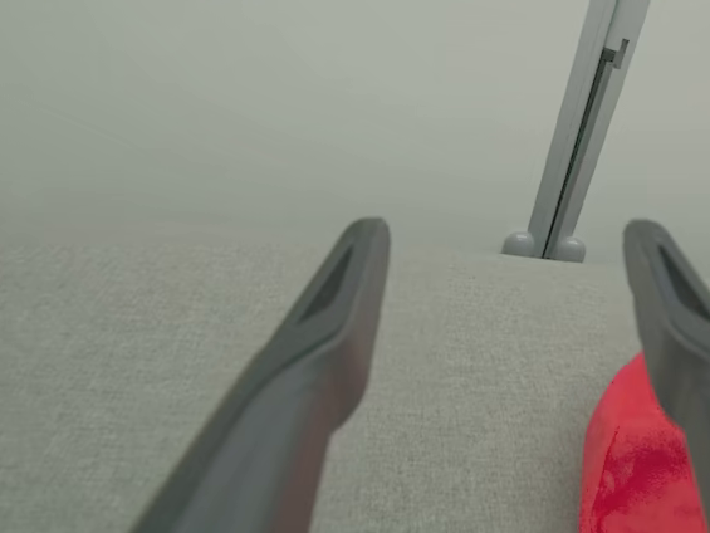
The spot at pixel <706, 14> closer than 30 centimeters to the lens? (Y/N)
N
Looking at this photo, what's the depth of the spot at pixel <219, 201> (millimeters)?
764
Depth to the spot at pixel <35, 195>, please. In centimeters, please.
77.2
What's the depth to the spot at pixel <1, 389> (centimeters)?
31.4
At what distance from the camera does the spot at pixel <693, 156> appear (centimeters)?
68.1
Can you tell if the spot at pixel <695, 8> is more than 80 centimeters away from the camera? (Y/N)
N
